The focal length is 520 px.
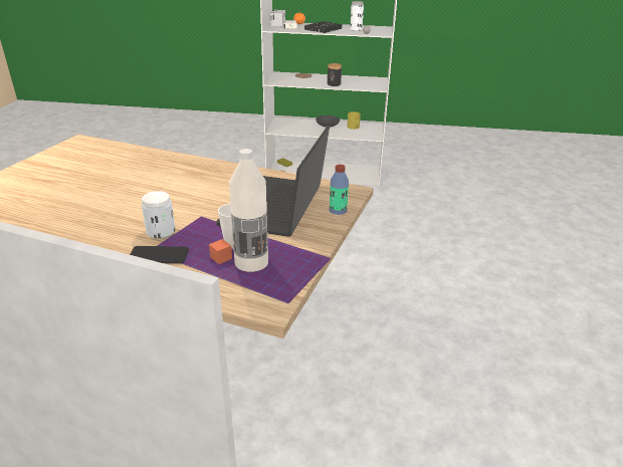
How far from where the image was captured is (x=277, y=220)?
5.038 ft

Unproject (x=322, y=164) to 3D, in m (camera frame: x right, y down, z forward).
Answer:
(0.033, -0.223, 1.684)

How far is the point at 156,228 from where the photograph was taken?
1.44 metres

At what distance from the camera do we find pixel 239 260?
1.33 m

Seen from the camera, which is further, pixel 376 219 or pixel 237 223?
pixel 376 219

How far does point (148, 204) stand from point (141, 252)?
130 millimetres

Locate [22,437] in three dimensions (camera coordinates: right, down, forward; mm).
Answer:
(-702, 495, 1273)

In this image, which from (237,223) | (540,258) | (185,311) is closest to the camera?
(185,311)

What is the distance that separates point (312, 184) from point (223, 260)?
0.39 meters

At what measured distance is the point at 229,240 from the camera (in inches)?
55.54

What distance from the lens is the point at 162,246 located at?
4.644ft

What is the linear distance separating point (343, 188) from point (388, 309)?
0.88 m

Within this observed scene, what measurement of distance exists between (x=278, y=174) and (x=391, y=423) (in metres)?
0.93

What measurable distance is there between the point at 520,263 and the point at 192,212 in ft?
5.63

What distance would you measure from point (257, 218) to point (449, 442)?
40.14 inches

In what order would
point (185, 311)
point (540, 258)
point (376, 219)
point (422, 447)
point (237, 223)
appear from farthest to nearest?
1. point (376, 219)
2. point (540, 258)
3. point (422, 447)
4. point (237, 223)
5. point (185, 311)

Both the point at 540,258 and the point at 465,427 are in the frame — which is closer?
the point at 465,427

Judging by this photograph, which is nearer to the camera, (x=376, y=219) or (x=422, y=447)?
(x=422, y=447)

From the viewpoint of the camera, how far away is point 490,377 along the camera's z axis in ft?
6.39

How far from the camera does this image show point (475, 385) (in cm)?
191.2

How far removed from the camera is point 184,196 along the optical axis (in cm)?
168.2

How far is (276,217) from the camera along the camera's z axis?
1.55 m

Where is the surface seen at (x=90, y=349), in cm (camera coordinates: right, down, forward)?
(-40.9, 21.6, 97.1)
